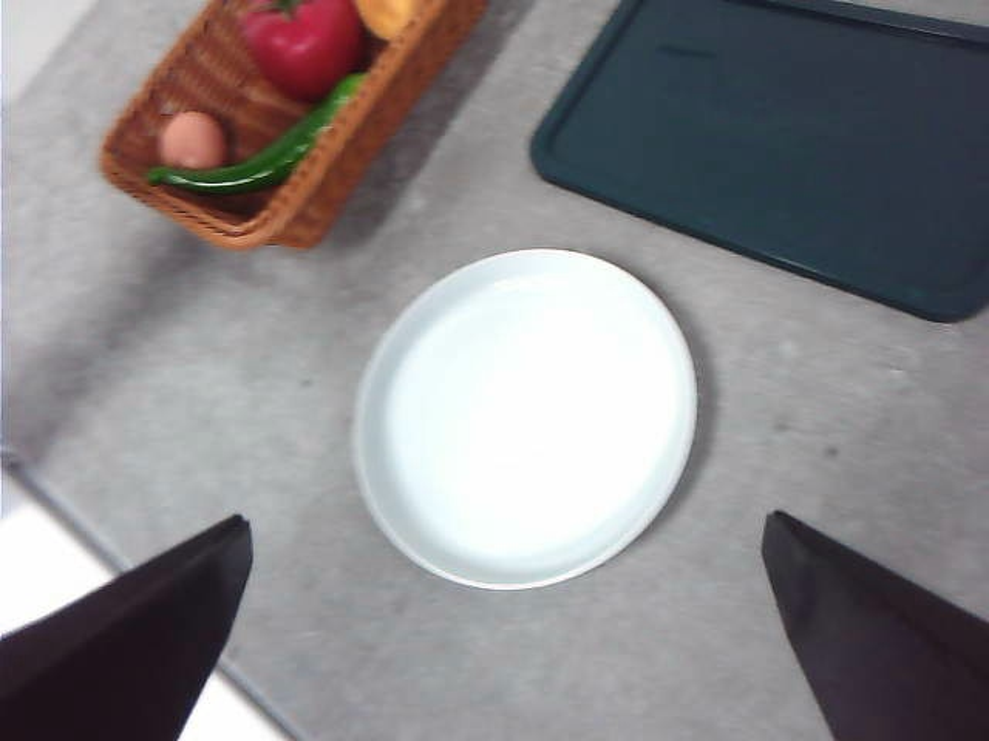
the tomato at (303, 42) left-right relation to gripper = left
gripper-frame in-plane TCP move to the long green pepper at (263, 170) (centimeters; count right and up as positive) = (-15.4, 2.9)
the dark green tray at (808, 135) left-right relation to gripper = right
the tomato at (303, 42) depth along approach from the gripper tips (centimeters) = 41.1
Wrist camera up/down from the gripper axis toward the dark green tray at (808, 135) = up
end effector to the long green pepper at (263, 170) axial (centimeters) = 35.3
